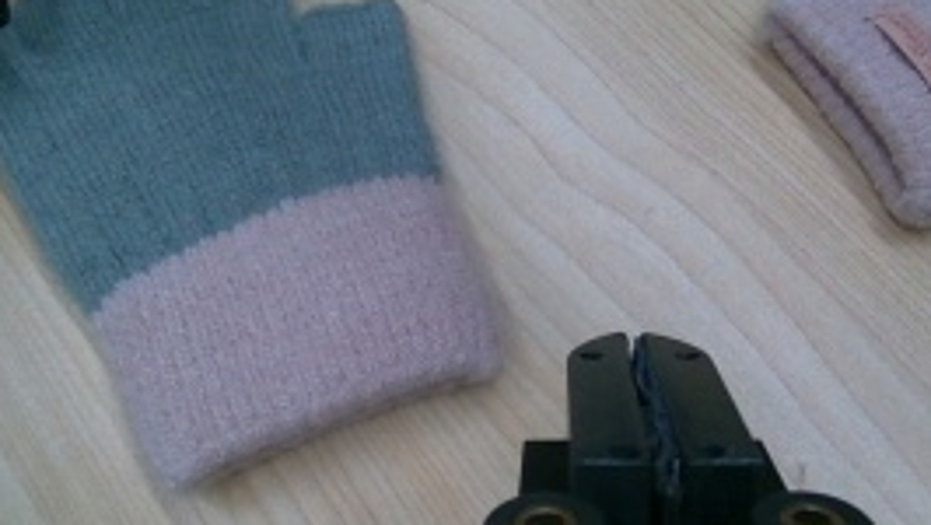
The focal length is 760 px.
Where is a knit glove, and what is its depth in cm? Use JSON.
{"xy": [208, 134], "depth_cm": 18.7}
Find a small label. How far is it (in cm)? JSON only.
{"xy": [908, 36], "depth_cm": 19.8}
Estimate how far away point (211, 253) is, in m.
0.174
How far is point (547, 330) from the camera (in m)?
0.186
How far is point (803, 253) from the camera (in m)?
0.197
